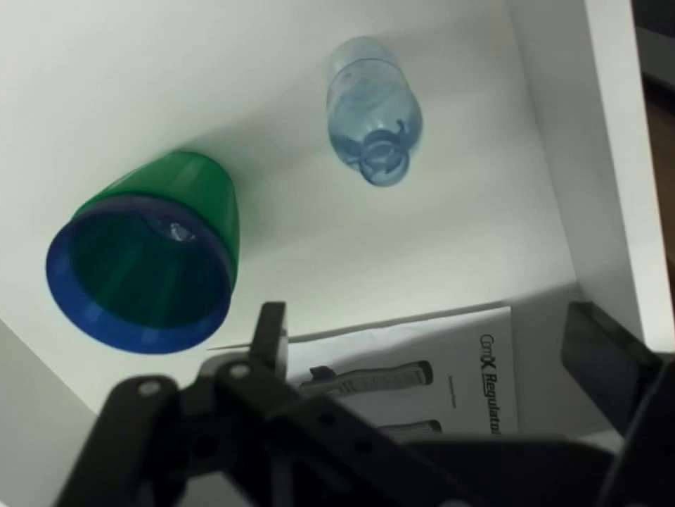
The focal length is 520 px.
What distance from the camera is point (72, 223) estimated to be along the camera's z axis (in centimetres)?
20.5

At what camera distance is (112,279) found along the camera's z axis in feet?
0.846

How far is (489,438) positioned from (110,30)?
0.260 m

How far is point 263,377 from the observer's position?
113 mm

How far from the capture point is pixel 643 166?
0.182 m

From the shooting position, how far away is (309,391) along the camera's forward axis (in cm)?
37.7

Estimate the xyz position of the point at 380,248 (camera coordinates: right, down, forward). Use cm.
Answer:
(2.6, -0.3, 32.2)

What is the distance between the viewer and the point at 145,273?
10.81 inches

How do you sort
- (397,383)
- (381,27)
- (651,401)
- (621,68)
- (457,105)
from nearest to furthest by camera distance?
1. (651,401)
2. (621,68)
3. (381,27)
4. (457,105)
5. (397,383)

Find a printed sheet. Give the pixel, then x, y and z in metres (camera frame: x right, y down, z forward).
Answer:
(391, 367), at (0.039, 0.081, 0.370)

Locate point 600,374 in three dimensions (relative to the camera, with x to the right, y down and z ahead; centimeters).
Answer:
(7.0, 3.3, 14.0)

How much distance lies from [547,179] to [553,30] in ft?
0.378

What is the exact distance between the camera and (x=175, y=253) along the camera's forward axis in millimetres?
294

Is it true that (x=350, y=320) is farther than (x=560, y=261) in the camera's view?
Yes

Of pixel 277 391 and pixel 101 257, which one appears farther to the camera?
pixel 101 257

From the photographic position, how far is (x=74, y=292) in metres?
0.236

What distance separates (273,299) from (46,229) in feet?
0.494

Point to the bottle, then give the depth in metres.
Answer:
(374,113), 0.187 metres

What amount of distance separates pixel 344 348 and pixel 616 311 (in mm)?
174
